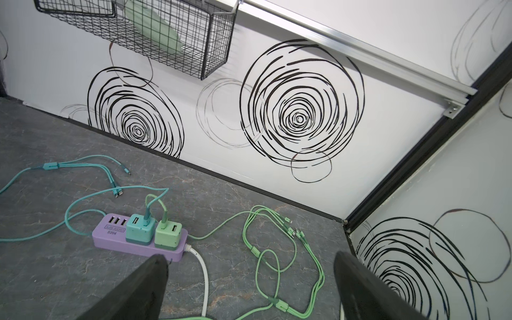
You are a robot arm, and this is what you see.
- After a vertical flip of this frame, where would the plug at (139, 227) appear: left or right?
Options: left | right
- left
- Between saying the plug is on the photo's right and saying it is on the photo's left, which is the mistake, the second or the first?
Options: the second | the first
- the first
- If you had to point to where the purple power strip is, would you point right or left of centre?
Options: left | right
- left
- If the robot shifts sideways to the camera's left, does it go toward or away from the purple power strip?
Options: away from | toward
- toward
